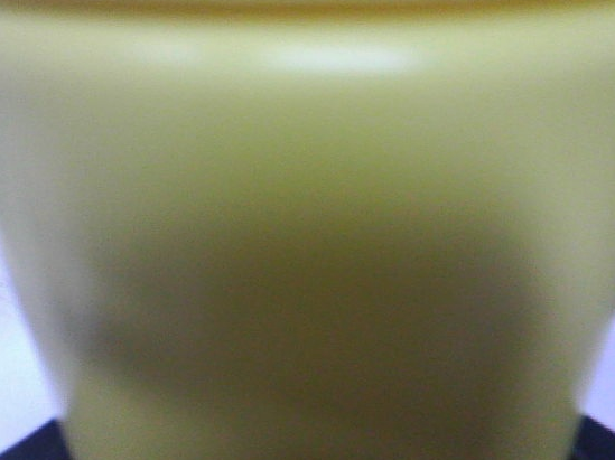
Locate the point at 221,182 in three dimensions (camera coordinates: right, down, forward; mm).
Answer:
(-23, -12, 146)

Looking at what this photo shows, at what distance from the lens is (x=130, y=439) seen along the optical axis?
0.077 metres

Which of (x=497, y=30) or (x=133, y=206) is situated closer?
(x=133, y=206)

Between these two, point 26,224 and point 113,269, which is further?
point 26,224

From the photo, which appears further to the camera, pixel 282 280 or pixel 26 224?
pixel 26 224

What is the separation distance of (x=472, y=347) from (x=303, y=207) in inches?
2.27

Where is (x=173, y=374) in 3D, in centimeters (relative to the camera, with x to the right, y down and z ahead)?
(-3.2, 3.5, 13.2)

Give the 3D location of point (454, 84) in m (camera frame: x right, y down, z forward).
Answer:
(0.044, -0.043, 0.166)

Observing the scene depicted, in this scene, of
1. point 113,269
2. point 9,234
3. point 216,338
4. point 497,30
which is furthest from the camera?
point 9,234

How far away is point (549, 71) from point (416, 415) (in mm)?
143

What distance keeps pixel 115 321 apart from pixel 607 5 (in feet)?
0.660

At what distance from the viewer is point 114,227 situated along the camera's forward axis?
0.507 feet

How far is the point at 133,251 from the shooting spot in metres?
0.149

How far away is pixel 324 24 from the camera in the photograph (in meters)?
0.171

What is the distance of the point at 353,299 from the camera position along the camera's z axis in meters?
0.134

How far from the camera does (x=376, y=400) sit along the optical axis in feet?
0.299

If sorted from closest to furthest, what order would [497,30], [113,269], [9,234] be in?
[113,269], [497,30], [9,234]

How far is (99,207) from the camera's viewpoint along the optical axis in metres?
0.160

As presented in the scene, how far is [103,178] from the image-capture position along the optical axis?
0.526 ft

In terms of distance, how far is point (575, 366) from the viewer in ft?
0.611

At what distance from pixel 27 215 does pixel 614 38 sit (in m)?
0.224

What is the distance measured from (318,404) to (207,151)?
0.239ft

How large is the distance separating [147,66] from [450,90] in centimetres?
9.0
